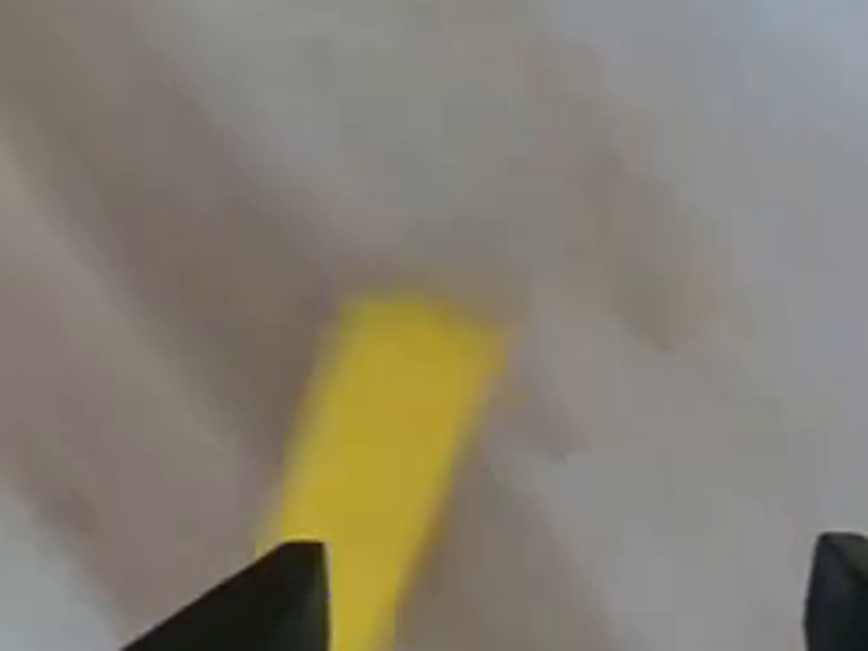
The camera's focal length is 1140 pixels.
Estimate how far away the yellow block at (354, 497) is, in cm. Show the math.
Real size ≈ 2.6 cm
Endpoints: (287, 470), (433, 529)
Size in pixels = √((433 − 287)² + (529 − 470)²) = 157 px
Distance = focal length × real size ÷ size in pixels = 1140 × 2.6 ÷ 157 = 18.9 cm
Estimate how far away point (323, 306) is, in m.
0.19
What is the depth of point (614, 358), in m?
0.19
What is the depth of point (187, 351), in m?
0.20
